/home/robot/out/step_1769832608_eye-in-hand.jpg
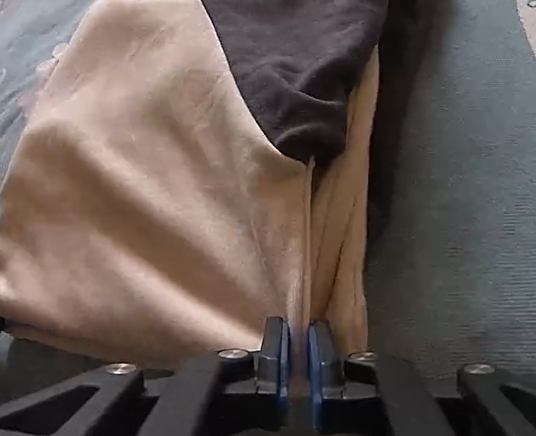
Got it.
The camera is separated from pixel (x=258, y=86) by 0.206 meters.
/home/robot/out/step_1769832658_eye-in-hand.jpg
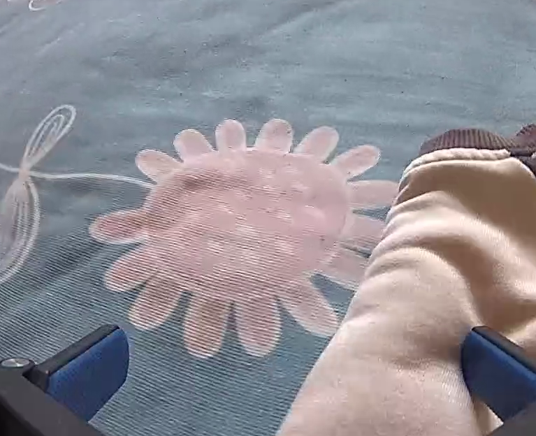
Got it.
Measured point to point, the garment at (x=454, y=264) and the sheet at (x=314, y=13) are 0.263 meters apart.
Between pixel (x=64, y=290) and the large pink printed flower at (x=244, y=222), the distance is 0.091 meters.
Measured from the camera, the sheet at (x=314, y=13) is 0.357 meters away.
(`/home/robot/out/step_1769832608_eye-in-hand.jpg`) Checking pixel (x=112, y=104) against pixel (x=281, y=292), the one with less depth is pixel (x=281, y=292).
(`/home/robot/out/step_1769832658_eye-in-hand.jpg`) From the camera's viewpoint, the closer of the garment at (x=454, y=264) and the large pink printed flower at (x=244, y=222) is the garment.
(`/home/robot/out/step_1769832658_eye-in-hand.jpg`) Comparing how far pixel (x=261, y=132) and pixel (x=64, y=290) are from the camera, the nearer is pixel (x=64, y=290).
